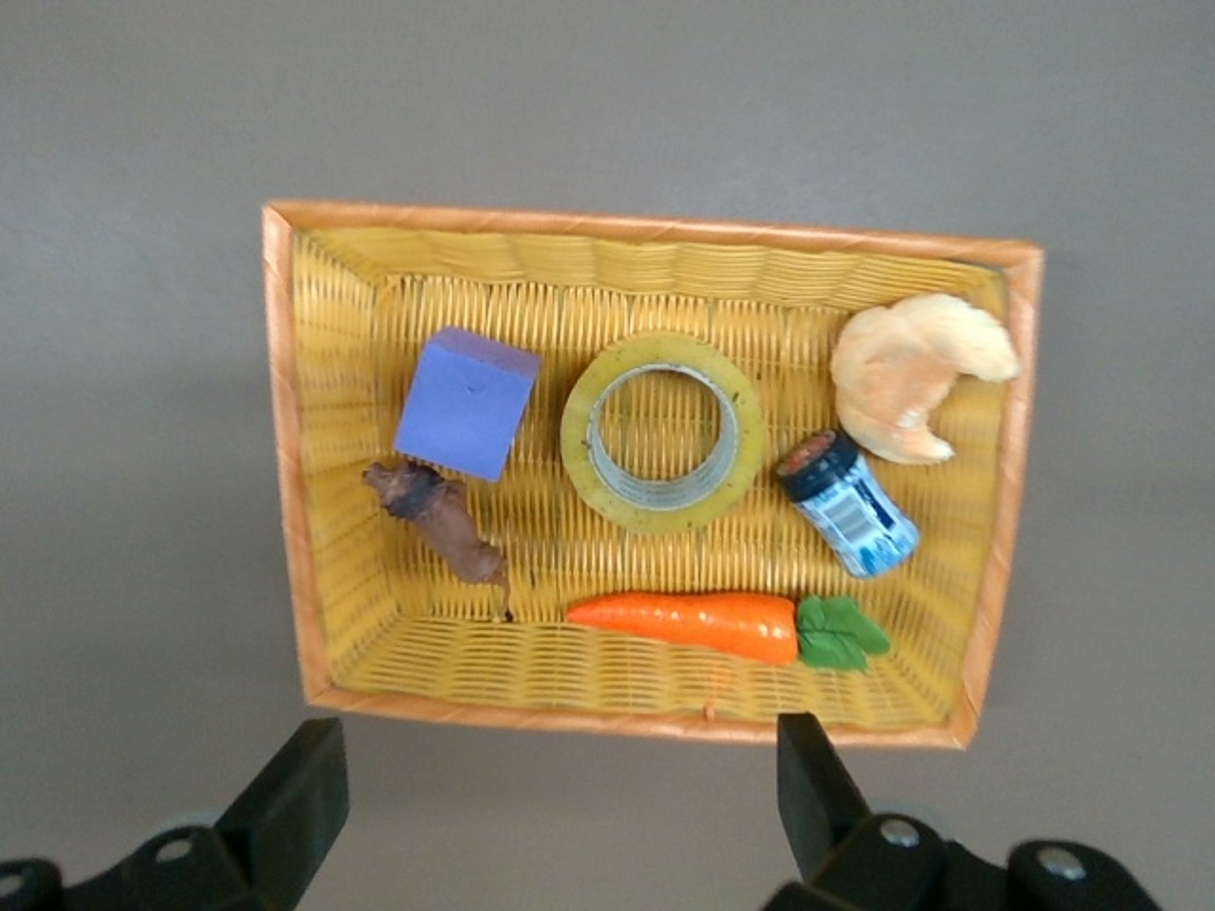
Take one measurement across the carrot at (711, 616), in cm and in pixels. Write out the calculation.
Actual size ≈ 11.7 cm
Edges: (607, 596), (797, 634)
Apparent size = sqrt((797 - 607)^2 + (634 - 596)^2) = 194 px
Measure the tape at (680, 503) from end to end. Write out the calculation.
Actual size ≈ 11.0 cm
Edges: (589, 506), (732, 364)
Apparent size = sqrt((732 - 589)^2 + (506 - 364)^2) = 202 px
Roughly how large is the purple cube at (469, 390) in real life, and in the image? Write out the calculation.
Actual size ≈ 7.4 cm
Edges: (445, 465), (487, 339)
Apparent size = sqrt((487 - 445)^2 + (465 - 339)^2) = 133 px
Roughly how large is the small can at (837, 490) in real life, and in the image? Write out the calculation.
Actual size ≈ 8.5 cm
Edges: (803, 443), (891, 567)
Apparent size = sqrt((891 - 803)^2 + (567 - 443)^2) = 152 px
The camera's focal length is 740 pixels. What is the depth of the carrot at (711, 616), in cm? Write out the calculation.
Depth = focal length * actual size / apparent size = 740 * 11.7 / 194 = 44.6 cm
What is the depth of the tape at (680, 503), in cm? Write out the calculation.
Depth = focal length * actual size / apparent size = 740 * 11.0 / 202 = 40.3 cm
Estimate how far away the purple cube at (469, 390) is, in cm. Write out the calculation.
Depth = focal length * actual size / apparent size = 740 * 7.4 / 133 = 41.2 cm
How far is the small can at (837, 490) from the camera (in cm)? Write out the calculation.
Depth = focal length * actual size / apparent size = 740 * 8.5 / 152 = 41.4 cm
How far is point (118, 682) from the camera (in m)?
0.502
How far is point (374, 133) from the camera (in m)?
0.419
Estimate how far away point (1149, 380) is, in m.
0.434
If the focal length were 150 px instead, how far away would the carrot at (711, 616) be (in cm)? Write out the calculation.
Depth = focal length * actual size / apparent size = 150 * 11.7 / 194 = 9.0 cm
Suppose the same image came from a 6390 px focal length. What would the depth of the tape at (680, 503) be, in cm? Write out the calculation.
Depth = focal length * actual size / apparent size = 6390 * 11.0 / 202 = 348.0 cm
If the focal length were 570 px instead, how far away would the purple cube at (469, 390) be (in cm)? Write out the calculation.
Depth = focal length * actual size / apparent size = 570 * 7.4 / 133 = 31.7 cm
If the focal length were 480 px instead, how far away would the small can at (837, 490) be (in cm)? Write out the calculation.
Depth = focal length * actual size / apparent size = 480 * 8.5 / 152 = 26.8 cm
